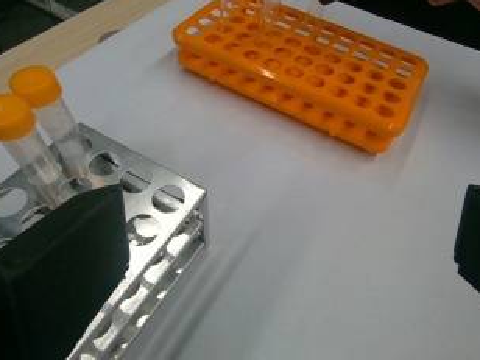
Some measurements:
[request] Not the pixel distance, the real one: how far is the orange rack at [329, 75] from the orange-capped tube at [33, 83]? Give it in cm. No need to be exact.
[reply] About 24 centimetres apart.
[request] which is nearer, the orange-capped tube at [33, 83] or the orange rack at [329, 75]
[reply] The orange-capped tube is in front.
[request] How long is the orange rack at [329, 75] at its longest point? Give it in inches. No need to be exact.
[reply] Estimated 9 inches.
